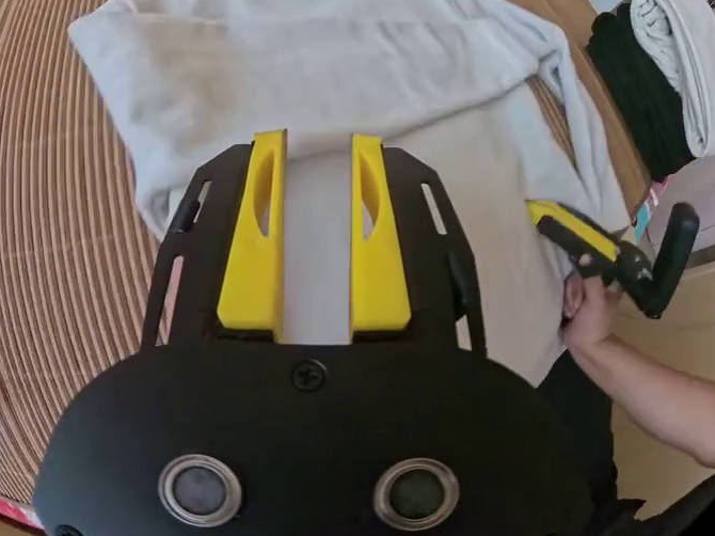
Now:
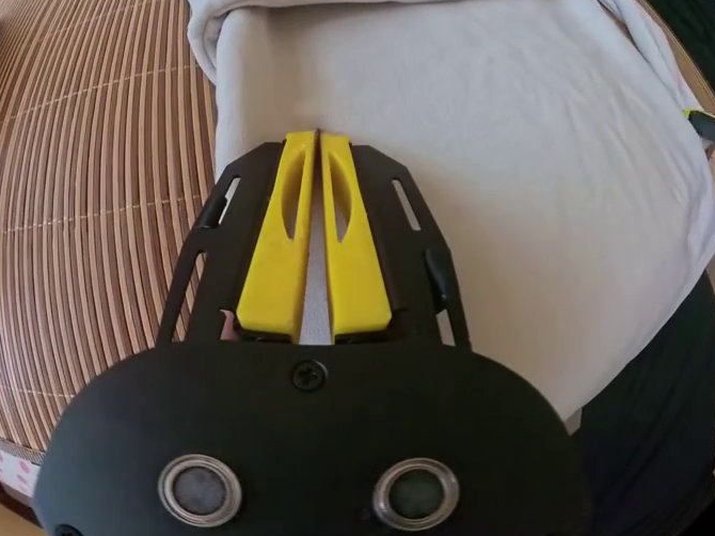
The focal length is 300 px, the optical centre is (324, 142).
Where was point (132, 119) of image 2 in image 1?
[93, 289]
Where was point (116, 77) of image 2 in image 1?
[64, 237]
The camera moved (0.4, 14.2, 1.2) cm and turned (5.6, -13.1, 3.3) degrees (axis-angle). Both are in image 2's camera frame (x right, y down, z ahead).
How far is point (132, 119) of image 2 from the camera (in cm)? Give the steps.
Same point in image 1: (93, 289)
Lens distortion: too large to triangulate
Estimated depth ≈ 16.6 cm
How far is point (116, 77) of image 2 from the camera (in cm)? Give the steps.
Same point in image 1: (64, 237)
Lens distortion: too large to triangulate
Estimated depth ≈ 18.1 cm
